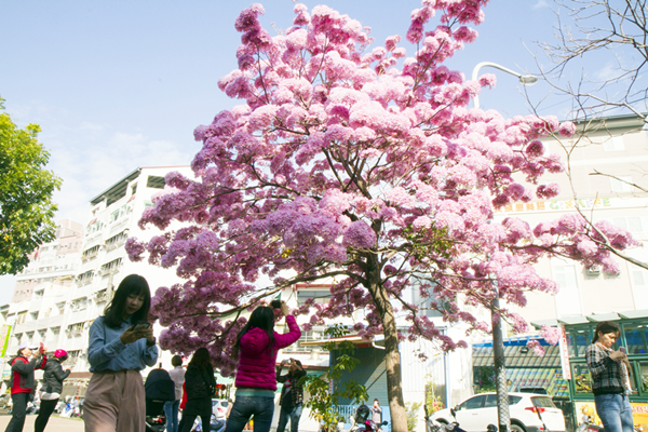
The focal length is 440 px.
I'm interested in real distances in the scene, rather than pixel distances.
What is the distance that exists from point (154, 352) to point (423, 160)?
5923 mm

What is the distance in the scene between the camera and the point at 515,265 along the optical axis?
727cm

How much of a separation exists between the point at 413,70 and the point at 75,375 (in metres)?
48.0

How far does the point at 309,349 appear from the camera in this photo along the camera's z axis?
3017 cm

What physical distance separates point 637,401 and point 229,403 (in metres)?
14.0

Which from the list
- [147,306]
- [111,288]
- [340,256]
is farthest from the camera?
[111,288]

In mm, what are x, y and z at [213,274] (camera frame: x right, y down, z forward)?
(-1935, 1029, 7750)

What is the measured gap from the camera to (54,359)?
291 inches

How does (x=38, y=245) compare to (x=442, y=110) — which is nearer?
(x=442, y=110)

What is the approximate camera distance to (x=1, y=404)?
29.0 m

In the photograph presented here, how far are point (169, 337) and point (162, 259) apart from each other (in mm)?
1963

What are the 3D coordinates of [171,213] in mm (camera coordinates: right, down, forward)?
(-2543, -45, 7379)

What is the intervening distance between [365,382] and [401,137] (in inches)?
596

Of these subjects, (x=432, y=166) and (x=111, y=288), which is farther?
(x=111, y=288)

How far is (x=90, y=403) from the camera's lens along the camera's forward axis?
281 centimetres

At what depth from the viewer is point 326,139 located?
6477 millimetres

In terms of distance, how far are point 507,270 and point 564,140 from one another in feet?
77.2

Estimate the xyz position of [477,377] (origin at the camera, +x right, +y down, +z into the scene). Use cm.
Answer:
(793, 832, 2286)

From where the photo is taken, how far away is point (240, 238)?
7.63 metres

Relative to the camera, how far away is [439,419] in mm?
12922

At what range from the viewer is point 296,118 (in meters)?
6.74

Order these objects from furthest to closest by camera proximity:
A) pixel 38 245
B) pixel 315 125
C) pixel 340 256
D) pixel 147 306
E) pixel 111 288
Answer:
pixel 111 288
pixel 38 245
pixel 315 125
pixel 340 256
pixel 147 306

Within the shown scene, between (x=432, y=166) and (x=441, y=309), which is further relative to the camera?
(x=441, y=309)
